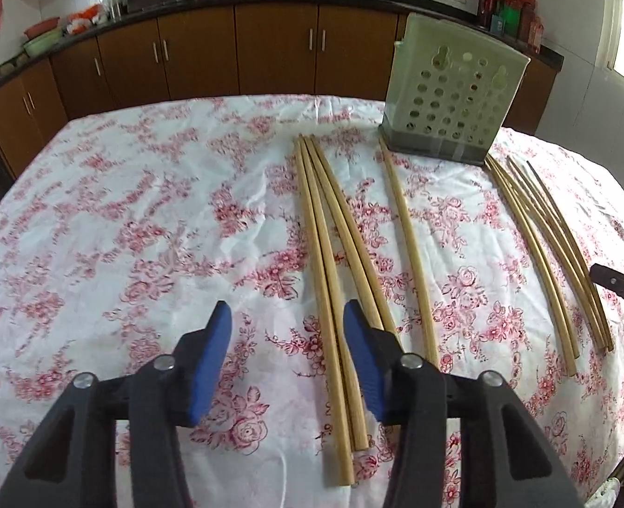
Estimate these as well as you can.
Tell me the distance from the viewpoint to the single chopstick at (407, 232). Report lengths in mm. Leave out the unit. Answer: 200
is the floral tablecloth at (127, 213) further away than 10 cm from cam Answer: yes
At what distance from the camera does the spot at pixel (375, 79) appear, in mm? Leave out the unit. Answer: 1213
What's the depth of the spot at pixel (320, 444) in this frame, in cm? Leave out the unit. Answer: 11.6
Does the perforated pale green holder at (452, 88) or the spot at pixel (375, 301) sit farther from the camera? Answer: perforated pale green holder at (452, 88)
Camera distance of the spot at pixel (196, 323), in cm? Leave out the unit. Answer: 14.7
